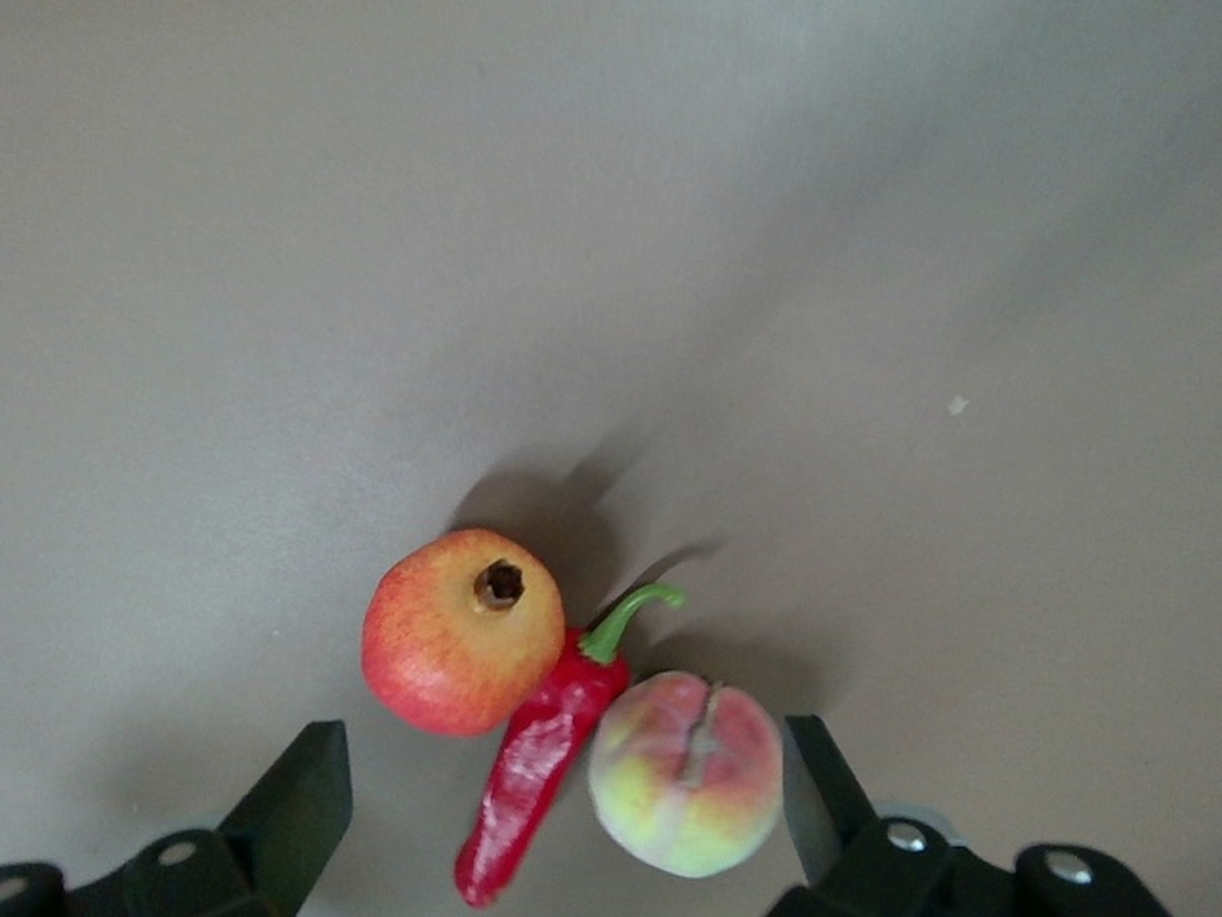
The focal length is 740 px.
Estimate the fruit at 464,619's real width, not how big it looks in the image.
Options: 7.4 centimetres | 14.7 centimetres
7.4 centimetres

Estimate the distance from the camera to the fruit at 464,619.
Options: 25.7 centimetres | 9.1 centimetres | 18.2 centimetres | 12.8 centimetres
25.7 centimetres

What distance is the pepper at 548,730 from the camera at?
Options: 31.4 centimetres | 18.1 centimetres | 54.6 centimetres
31.4 centimetres

